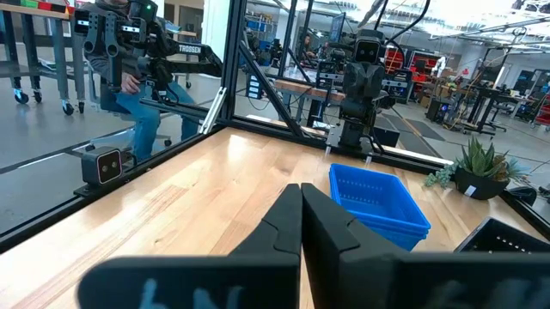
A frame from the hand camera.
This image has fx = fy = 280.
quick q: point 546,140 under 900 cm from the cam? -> yes
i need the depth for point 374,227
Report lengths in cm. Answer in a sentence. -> Looking through the camera, point 374,227 is about 33.9 cm away.
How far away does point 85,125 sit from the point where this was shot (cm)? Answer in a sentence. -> Point 85,125 lies at roughly 279.4 cm from the camera.
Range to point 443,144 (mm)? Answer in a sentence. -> The depth of point 443,144 is 4109 mm.
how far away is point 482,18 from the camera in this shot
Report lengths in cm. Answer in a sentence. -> From the lens, point 482,18 is about 411.9 cm away.
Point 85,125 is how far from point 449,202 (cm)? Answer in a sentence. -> As the crow flies, point 449,202 to point 85,125 is 319.6 cm.
